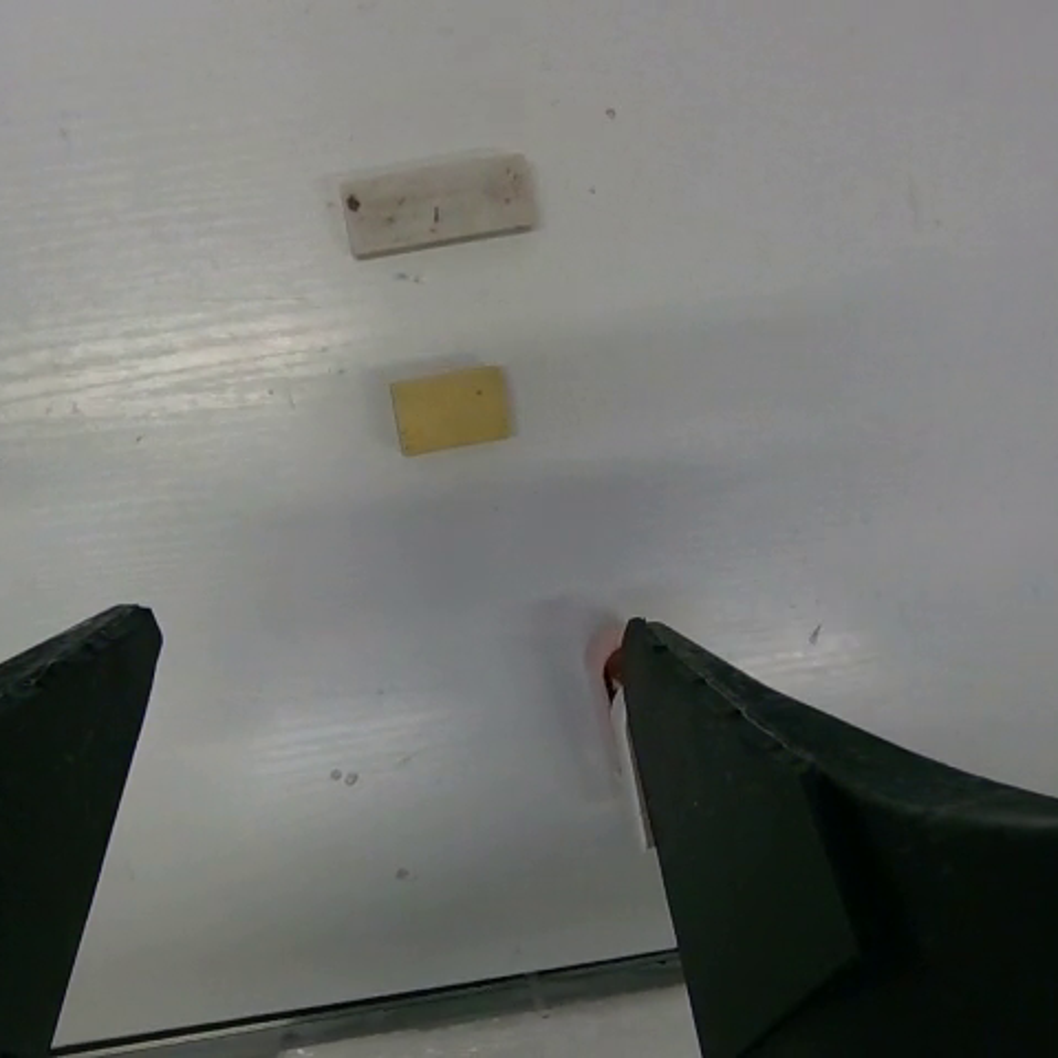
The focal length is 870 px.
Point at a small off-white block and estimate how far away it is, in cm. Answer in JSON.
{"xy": [474, 197], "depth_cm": 25.0}
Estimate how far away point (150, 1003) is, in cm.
29.3
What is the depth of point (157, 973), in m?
0.291
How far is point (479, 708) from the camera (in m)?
0.283
